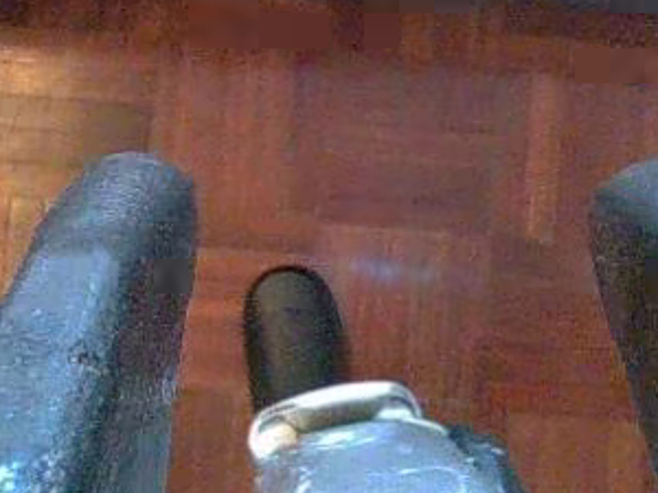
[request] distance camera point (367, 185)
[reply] 0.679 metres
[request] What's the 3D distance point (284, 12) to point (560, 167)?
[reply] 0.248 metres
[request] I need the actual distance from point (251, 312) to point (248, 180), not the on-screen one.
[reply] 0.100 metres
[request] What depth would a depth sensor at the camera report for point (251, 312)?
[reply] 0.667 metres
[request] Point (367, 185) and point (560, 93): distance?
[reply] 0.169 metres
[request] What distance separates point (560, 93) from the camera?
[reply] 0.681 metres
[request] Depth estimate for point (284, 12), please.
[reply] 0.671 metres
